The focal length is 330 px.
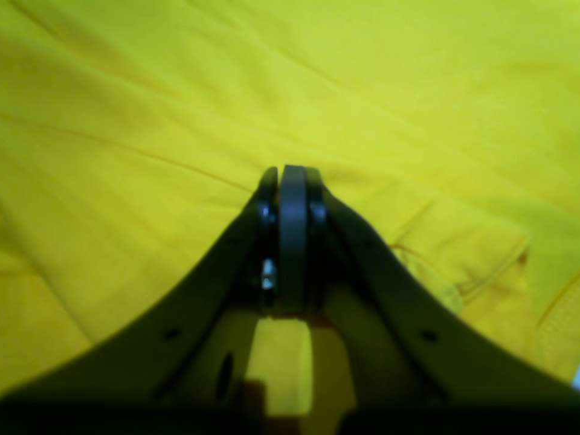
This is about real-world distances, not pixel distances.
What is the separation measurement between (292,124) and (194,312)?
0.101 meters

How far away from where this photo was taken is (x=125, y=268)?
5.01 inches

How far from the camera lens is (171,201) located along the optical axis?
5.34 inches

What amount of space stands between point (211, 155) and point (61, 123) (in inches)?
2.52

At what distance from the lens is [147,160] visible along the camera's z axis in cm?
13.8

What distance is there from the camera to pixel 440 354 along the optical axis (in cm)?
5.2

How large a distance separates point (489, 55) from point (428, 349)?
16.9cm

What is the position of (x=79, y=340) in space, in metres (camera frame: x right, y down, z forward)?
(-0.078, 0.045, 0.124)

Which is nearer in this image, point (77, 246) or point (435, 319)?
point (435, 319)

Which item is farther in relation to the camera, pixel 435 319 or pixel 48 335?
pixel 48 335

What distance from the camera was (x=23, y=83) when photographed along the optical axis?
5.56 inches

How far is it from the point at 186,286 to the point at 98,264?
76mm

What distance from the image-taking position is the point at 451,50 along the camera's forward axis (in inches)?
6.41

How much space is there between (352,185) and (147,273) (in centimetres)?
8.8

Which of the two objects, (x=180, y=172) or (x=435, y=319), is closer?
(x=435, y=319)

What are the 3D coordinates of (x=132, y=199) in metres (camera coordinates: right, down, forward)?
(-0.063, -0.007, 0.135)

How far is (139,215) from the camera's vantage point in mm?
133

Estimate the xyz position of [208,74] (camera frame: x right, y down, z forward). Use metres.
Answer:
(-0.036, -0.063, 0.148)

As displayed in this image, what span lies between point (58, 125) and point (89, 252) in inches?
2.25

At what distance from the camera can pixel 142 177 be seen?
13.7cm

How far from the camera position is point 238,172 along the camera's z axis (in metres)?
0.138
